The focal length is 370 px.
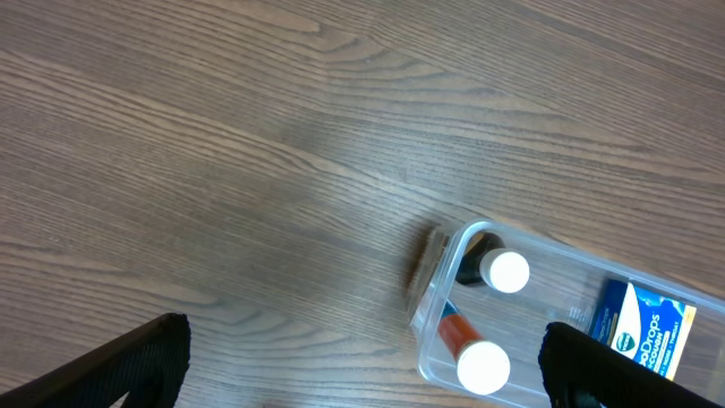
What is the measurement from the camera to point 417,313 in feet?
1.025

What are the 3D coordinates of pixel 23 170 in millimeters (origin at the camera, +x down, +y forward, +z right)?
(-32, 334, -313)

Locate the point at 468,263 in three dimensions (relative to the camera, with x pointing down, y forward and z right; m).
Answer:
(0.048, 0.302, 0.086)

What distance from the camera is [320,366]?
1.202 ft

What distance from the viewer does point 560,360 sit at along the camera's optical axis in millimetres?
87

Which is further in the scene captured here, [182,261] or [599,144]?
[599,144]

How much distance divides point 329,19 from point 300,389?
364mm

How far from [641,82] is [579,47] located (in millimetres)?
79

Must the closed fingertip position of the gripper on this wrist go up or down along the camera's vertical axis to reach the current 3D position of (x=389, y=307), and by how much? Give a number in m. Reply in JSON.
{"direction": "down", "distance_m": 0.069}

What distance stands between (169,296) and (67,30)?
0.860 feet

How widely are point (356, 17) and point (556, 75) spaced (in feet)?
0.702

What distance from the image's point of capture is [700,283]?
0.404 meters

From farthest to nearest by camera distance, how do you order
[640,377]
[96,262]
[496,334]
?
[496,334]
[96,262]
[640,377]

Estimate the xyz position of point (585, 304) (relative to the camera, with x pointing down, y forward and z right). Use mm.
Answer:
(106, 391, 237)

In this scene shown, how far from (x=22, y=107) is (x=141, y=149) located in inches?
4.30

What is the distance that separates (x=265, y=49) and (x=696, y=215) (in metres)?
0.489

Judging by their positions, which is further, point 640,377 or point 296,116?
point 296,116

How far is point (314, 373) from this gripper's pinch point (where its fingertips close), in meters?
0.306

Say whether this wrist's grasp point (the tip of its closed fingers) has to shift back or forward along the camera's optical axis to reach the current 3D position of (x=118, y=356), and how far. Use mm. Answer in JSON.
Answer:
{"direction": "back", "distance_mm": 26}

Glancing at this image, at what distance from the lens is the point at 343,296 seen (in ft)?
1.200

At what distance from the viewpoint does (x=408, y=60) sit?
36.4 cm

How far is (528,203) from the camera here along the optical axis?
1.250ft

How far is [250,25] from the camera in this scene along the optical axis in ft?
1.142

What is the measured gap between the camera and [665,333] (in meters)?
0.363

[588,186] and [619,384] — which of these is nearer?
[619,384]

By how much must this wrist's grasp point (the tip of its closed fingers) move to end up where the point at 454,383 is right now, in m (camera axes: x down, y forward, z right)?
(0.099, 0.177, 0.068)

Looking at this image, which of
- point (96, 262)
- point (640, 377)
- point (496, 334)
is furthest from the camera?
point (496, 334)
